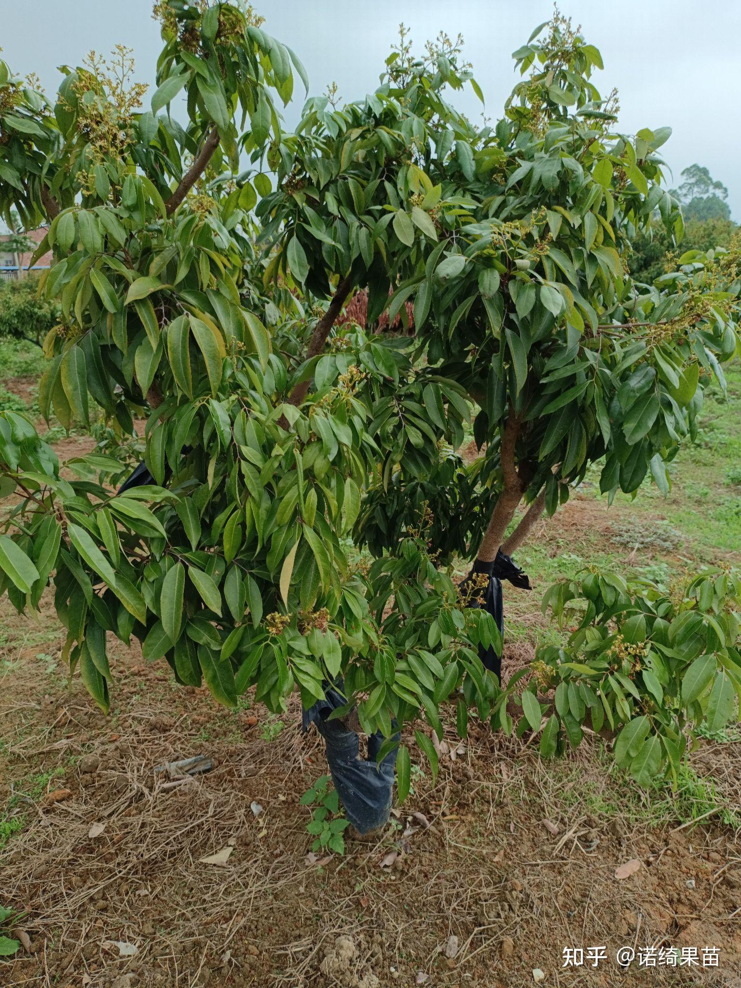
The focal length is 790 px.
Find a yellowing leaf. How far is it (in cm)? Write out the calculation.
Pixel: (287, 572)
Opposite edges: (285, 606), (299, 537)
Size in the image = √((299 - 285)² + (606 - 537)²) = 70 px
True size ≈ 11.3 cm
Depth = focal length × true size / size in the image = 790 × 11.3 / 70 = 127.5 cm
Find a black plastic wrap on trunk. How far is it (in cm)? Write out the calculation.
Pixel: (495, 600)
Opposite edges: (497, 679), (501, 550)
Size in the image = √((501 - 497)² + (679 - 550)²) = 129 px
True size ≈ 34.0 cm
Depth = focal length × true size / size in the image = 790 × 34.0 / 129 = 208.2 cm
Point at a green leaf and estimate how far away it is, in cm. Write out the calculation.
Pixel: (180, 353)
Opposite edges: (178, 316), (189, 397)
Size in the image = √((189 - 178)² + (397 - 316)²) = 82 px
True size ≈ 13.2 cm
Depth = focal length × true size / size in the image = 790 × 13.2 / 82 = 127.2 cm
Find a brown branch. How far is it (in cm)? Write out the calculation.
Pixel: (506, 495)
Opposite edges: (492, 560), (516, 416)
Size in the image = √((516 - 492)² + (560 - 416)²) = 146 px
True size ≈ 35.6 cm
Depth = focal length × true size / size in the image = 790 × 35.6 / 146 = 192.6 cm
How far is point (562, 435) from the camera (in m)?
1.585
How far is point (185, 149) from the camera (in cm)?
155.6
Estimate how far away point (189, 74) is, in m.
1.301
